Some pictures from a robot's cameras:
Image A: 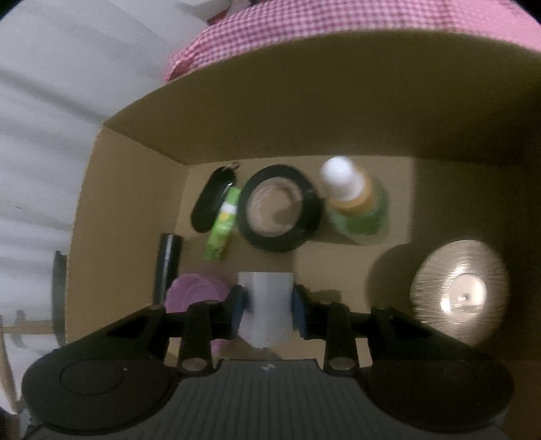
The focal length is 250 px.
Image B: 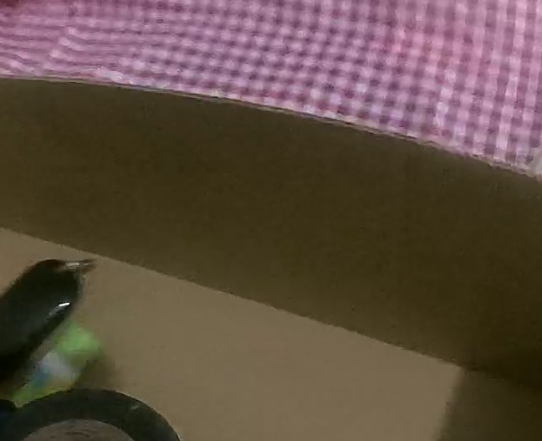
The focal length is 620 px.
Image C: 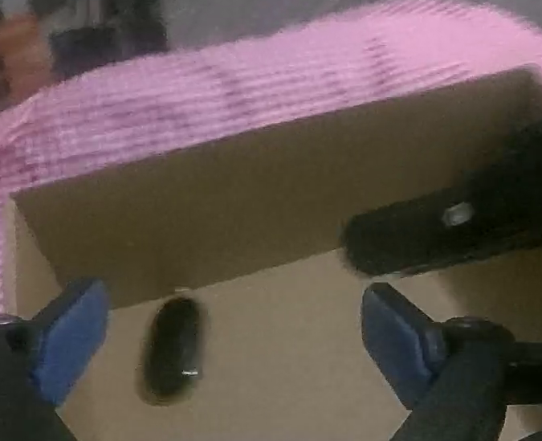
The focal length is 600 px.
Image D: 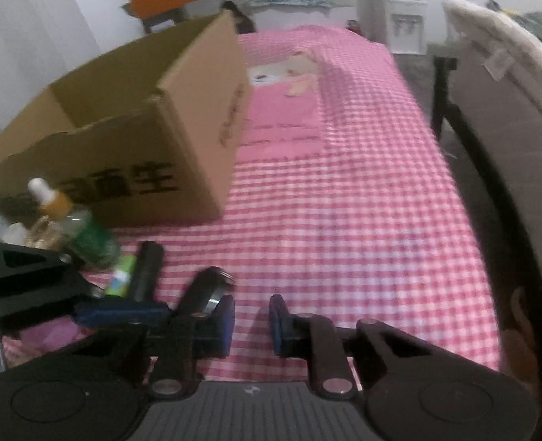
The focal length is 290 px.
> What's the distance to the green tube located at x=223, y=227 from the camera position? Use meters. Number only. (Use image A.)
0.220
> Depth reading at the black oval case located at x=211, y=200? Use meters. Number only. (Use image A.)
0.228
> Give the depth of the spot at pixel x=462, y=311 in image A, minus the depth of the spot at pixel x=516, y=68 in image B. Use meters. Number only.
-0.152
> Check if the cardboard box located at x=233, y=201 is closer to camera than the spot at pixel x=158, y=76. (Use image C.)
yep
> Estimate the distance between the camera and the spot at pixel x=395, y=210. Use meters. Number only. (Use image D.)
0.194
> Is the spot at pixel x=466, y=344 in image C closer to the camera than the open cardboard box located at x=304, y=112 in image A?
yep
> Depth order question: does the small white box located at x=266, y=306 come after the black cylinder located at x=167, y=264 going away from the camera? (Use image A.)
nope
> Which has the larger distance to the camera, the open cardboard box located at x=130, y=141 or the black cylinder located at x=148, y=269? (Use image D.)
black cylinder
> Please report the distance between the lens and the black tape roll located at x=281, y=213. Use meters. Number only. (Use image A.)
0.195
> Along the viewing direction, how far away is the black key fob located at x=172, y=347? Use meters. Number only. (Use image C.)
0.330
